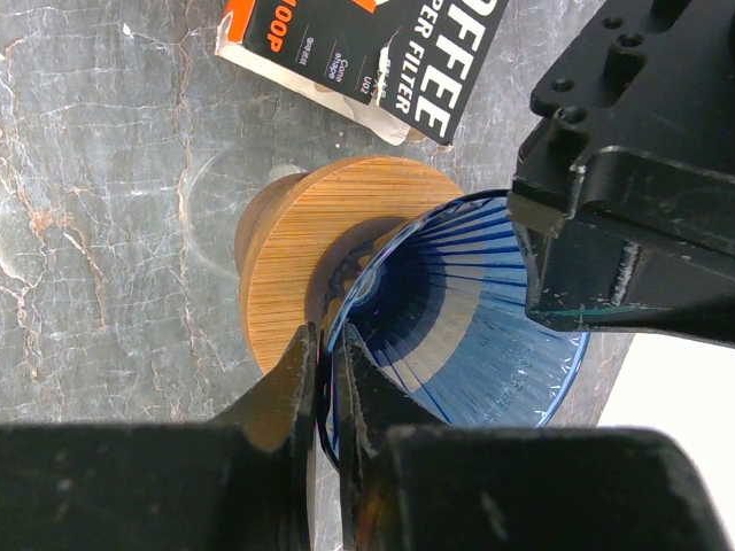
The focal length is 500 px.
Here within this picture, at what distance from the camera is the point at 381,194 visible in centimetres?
18.1

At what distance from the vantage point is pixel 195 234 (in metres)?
0.29

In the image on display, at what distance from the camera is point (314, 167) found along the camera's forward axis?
1.020 ft

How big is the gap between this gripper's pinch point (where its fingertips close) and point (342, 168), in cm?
6.0

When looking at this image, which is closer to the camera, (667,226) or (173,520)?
(173,520)

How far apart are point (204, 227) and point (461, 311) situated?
0.552 feet

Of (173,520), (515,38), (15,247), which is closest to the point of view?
(173,520)

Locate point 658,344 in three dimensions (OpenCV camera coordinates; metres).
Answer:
(0.318, 0.076, 0.564)

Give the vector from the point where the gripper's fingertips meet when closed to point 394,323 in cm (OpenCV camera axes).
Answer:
(2.3, 0.2, 5.3)

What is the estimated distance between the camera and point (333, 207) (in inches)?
6.89

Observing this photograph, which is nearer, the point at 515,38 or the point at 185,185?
the point at 185,185

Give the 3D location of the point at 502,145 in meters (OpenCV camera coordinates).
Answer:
(0.101, -0.098, 0.381)

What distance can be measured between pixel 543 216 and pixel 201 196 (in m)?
0.24

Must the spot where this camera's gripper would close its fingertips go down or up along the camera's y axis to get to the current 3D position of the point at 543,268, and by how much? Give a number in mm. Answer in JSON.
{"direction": "up", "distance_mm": 19}

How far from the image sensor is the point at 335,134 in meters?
0.31

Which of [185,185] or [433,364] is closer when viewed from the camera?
[433,364]

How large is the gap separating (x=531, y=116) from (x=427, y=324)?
256 mm

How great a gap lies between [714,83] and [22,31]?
0.27 meters

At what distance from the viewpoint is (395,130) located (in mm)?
302

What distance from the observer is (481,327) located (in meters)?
0.19

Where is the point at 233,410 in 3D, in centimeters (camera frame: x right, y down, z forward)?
(-2.3, 2.3, 8.3)

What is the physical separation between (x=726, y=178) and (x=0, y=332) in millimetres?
306

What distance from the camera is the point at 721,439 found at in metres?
0.51

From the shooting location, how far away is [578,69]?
3.50 inches

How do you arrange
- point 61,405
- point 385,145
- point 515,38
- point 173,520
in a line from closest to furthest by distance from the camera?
1. point 173,520
2. point 61,405
3. point 385,145
4. point 515,38

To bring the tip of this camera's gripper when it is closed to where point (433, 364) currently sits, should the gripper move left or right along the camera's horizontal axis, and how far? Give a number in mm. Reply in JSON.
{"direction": "right", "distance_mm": 37}

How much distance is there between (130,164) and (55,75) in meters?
0.05
